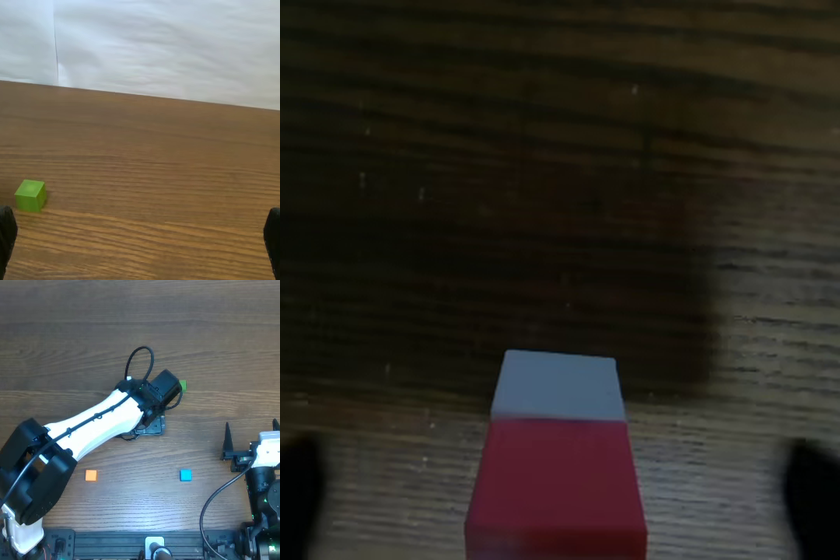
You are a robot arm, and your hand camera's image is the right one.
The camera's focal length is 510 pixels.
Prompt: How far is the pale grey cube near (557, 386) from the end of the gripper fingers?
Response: 0.016 m

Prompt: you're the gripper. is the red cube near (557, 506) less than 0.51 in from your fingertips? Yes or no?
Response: no

